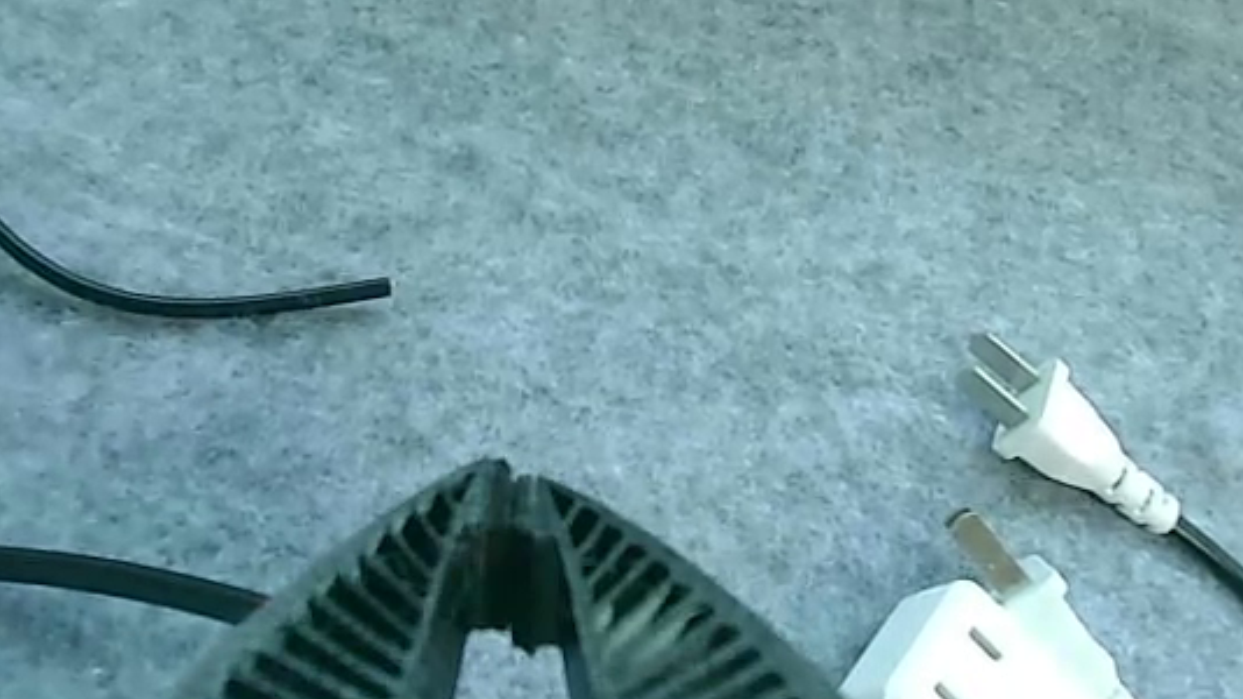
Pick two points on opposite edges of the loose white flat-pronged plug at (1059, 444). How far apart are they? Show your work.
Real size ≈ 1.8 cm
Edges: (1032, 467), (1098, 412)
Apparent size = √((1098 − 1032)² + (467 − 412)²) = 86 px
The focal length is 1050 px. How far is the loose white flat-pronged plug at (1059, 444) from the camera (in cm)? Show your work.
Depth = focal length × real size / apparent size = 1050 × 1.8 / 86 = 22.0 cm
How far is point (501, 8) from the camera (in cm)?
25.8
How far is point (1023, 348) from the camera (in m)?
0.243
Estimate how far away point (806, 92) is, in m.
0.269
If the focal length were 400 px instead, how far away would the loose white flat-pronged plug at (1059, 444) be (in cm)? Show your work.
Depth = focal length × real size / apparent size = 400 × 1.8 / 86 = 8.4 cm
